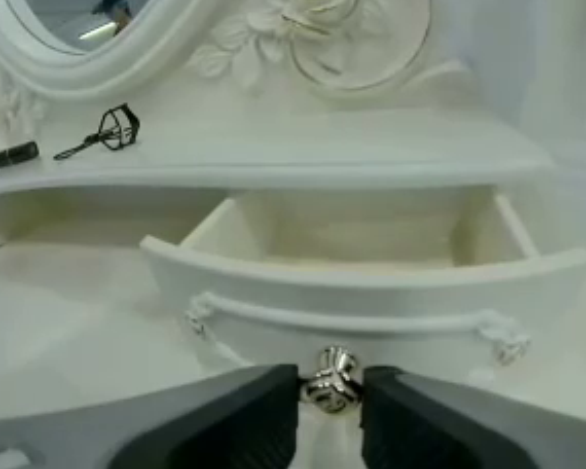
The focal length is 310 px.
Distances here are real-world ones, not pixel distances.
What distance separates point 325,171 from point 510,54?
17.6 centimetres

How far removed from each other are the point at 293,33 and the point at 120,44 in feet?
0.58

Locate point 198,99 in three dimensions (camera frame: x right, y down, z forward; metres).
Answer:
(-0.092, -0.127, 0.277)

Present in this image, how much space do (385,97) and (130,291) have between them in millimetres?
265

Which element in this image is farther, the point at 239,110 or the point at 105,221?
the point at 105,221

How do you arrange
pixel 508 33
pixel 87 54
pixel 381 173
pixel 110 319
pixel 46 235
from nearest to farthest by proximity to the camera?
pixel 381 173, pixel 508 33, pixel 110 319, pixel 87 54, pixel 46 235

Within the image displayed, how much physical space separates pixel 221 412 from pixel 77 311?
0.24m

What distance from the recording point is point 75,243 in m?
0.32

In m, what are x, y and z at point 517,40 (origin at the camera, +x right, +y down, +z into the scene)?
(0.155, -0.136, 0.159)

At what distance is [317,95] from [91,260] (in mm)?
271

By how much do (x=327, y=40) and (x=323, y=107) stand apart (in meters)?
0.06

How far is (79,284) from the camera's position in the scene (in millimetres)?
272

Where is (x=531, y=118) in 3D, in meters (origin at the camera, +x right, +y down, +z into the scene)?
(0.158, -0.076, 0.162)

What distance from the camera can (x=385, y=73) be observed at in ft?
0.70

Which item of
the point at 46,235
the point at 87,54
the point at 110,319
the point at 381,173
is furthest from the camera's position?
the point at 46,235

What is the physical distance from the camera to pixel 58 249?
32.0 centimetres

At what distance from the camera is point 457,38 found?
0.18 m

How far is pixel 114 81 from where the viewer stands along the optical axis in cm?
27.7

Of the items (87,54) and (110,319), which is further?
(87,54)

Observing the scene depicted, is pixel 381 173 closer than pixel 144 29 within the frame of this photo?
Yes

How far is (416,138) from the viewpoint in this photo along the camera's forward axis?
0.516 feet

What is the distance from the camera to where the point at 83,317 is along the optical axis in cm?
24.1

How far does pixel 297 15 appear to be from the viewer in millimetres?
196
